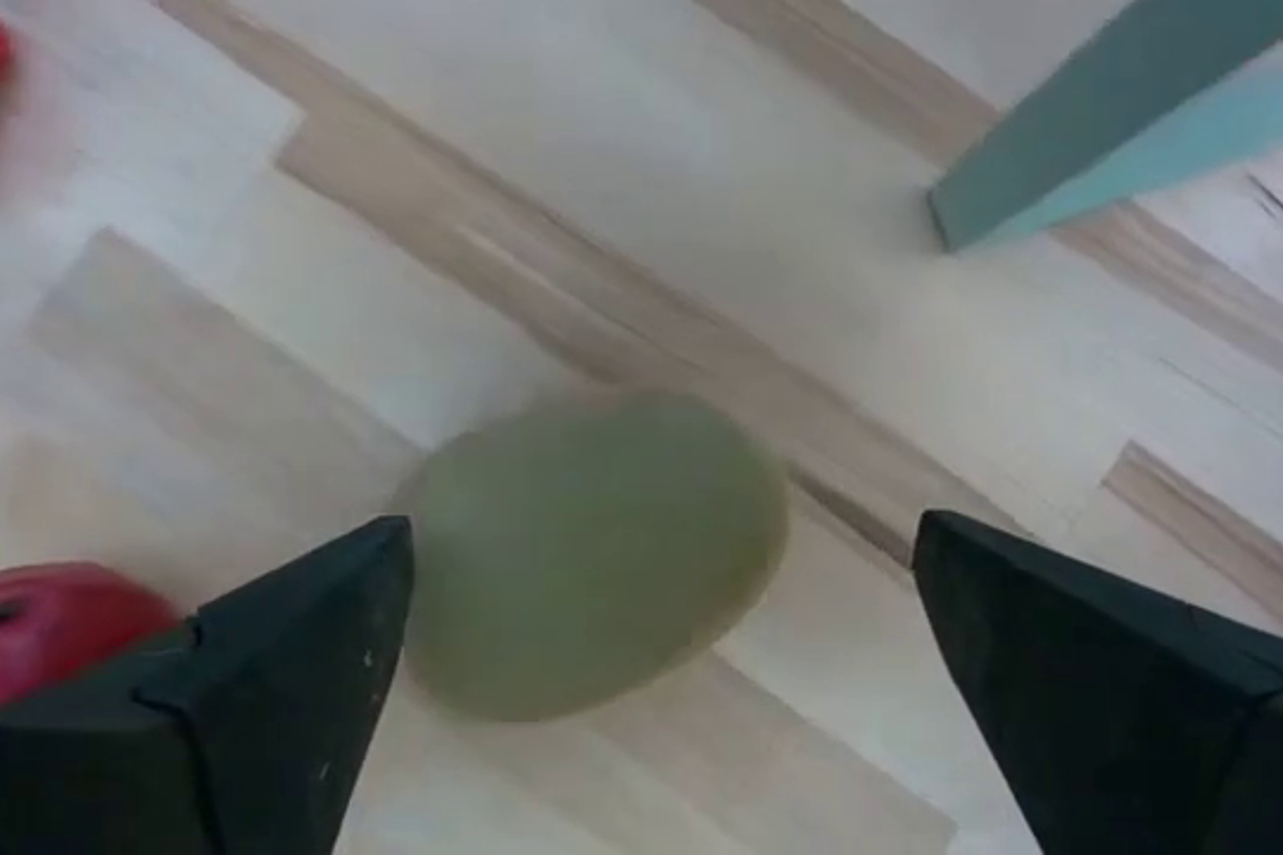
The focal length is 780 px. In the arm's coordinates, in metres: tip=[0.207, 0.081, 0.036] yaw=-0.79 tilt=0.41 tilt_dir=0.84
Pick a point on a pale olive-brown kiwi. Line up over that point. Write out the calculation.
Pale olive-brown kiwi: pixel (597, 511)
Going straight down, the gripper lands at: (677, 538)
Offset right in the image: about -0.013 m
Offset up in the image: about 0.005 m
Image right, in the arm's axes = (cos(yaw), sin(yaw)) = (cos(-0.79), sin(-0.79)) = (0.704, -0.710)
Image up, in the arm's axes = (-sin(yaw), cos(yaw)) = (0.710, 0.704)
Move = offset right * image right + offset up * image up = -0.013 * (0.704, -0.710) + 0.005 * (0.710, 0.704) = (-0.006, 0.013) m
Target = tip + move = (0.207, 0.081) + (-0.006, 0.013) = (0.201, 0.094) m
Distance to move = sqrt((-0.006)^2 + 0.013^2) = 0.014 m
Lined up before moving (within 0.02 m)? 0.014 < 0.02, so yes
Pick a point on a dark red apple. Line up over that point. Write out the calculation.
Dark red apple: pixel (41, 618)
Going straight down, the gripper lands at: (677, 538)
Offset right in the image: about -0.102 m
Offset up in the image: about -0.012 m
Image right, in the arm's axes = (cos(yaw), sin(yaw)) = (cos(-0.79), sin(-0.79)) = (0.704, -0.710)
Image up, in the arm's axes = (-sin(yaw), cos(yaw)) = (0.710, 0.704)
Move = offset right * image right + offset up * image up = -0.102 * (0.704, -0.710) + (-0.012) * (0.710, 0.704) = (-0.080, 0.064) m
Target = tip + move = (0.207, 0.081) + (-0.080, 0.064) = (0.127, 0.145) m
Distance to move = sqrt((-0.080)^2 + 0.064^2) = 0.102 m
Lined up before moving (within 0.02 m)? 0.102 >= 0.02, so no
